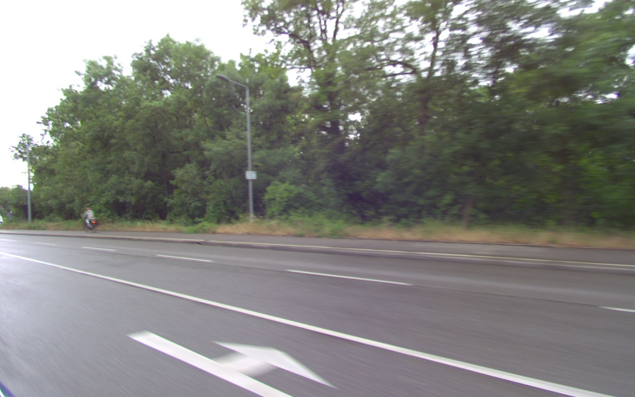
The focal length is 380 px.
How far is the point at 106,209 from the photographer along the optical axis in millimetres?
33253

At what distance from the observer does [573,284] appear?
273 inches

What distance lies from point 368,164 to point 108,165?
79.0ft

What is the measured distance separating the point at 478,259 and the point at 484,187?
19.5 feet

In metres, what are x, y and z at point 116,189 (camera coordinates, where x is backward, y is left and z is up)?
(-29.53, 15.79, 0.71)

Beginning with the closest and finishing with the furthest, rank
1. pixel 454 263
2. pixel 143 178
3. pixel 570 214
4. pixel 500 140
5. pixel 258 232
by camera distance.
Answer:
pixel 454 263 < pixel 570 214 < pixel 500 140 < pixel 258 232 < pixel 143 178

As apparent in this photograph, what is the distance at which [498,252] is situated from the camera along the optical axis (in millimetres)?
10645

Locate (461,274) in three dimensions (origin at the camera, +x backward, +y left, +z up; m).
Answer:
(-8.29, -3.08, -1.58)

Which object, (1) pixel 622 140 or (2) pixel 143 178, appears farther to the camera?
(2) pixel 143 178

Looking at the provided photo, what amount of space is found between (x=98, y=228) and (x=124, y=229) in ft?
5.56

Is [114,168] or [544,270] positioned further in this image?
[114,168]

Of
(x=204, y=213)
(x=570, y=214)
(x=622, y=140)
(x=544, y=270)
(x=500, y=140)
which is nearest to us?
(x=544, y=270)

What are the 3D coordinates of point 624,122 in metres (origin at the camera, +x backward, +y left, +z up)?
(-12.25, -9.52, 2.29)

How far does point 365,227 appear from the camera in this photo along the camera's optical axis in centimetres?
1642

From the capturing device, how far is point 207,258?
11.9m

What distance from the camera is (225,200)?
24.1 metres

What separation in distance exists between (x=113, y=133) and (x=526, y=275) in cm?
3165

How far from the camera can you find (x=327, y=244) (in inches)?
563

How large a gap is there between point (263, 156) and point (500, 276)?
57.6 feet

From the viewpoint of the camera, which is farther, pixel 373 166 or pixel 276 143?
pixel 276 143

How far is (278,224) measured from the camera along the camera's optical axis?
61.3ft

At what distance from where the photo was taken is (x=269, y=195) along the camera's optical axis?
24583 mm

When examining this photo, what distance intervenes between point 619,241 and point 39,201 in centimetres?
4775
